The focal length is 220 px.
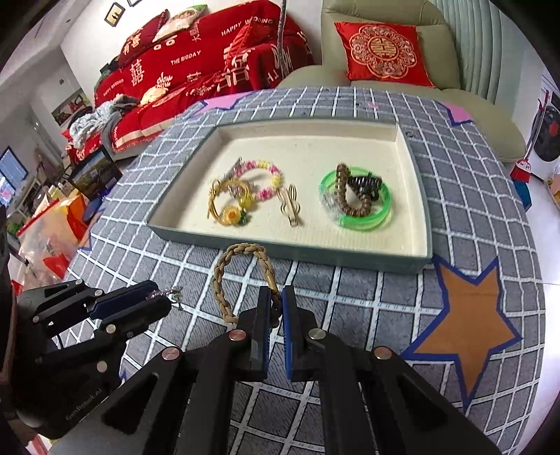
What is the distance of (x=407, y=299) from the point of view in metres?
0.154

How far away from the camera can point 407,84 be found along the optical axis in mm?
598

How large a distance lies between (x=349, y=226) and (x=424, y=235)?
73mm

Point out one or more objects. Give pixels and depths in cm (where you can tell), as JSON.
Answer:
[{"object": "small sparkly pendant", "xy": [168, 292]}, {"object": "braided rope bracelet", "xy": [242, 277]}, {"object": "grey tray", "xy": [350, 257], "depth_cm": 16.1}, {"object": "checked bench", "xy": [473, 195]}]

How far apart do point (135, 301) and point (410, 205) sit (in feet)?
0.883

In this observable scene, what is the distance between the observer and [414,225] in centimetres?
18.1

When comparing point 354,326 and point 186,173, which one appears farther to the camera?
point 186,173

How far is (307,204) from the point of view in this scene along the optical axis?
0.225 meters

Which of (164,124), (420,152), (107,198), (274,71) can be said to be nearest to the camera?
(420,152)

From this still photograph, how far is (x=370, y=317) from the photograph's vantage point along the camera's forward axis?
15.5cm

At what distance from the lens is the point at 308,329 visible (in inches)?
3.40

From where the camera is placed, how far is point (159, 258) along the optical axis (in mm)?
235

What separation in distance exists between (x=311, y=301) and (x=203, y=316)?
10.1cm

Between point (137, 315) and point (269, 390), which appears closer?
point (137, 315)

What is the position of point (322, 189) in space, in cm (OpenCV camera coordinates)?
(5.0, -5.0, 21.2)

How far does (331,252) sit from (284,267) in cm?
5.1

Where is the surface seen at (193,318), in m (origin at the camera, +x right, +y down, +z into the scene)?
(-0.077, 0.076, 0.187)

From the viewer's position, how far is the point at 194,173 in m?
0.289
